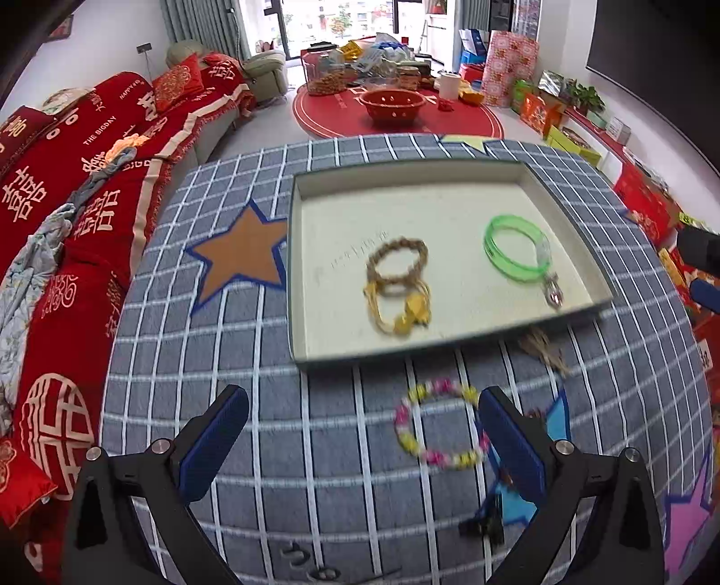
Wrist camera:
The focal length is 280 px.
<question>Which of these is closer to the viewer: the spot at pixel <569, 170> or the spot at pixel <565, 116>?</question>
<answer>the spot at pixel <569, 170></answer>
<question>How far back from the lens is the spot at pixel <248, 82> (metres)?</question>
<answer>about 1.499 m</answer>
<question>In terms of depth, which comes first from the camera: the spot at pixel <384, 236> or the spot at pixel <397, 388>?</question>
<answer>the spot at pixel <397, 388></answer>
